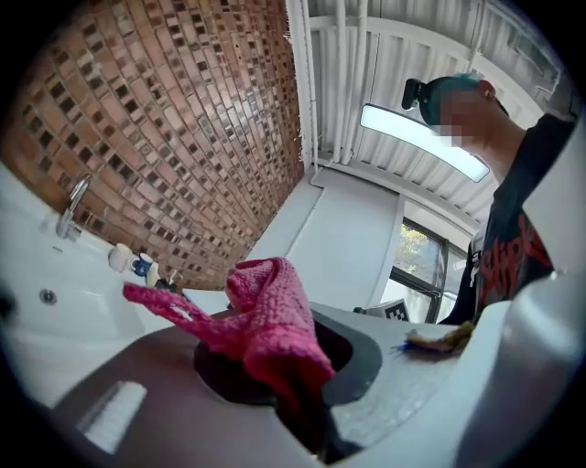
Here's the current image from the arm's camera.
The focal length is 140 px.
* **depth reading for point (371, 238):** 1.42 meters
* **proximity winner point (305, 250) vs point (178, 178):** Point (178, 178)
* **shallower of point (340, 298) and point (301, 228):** Point (340, 298)
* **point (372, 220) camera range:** 1.51 meters
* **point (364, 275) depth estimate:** 1.27 meters
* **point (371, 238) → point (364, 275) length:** 0.42 meters
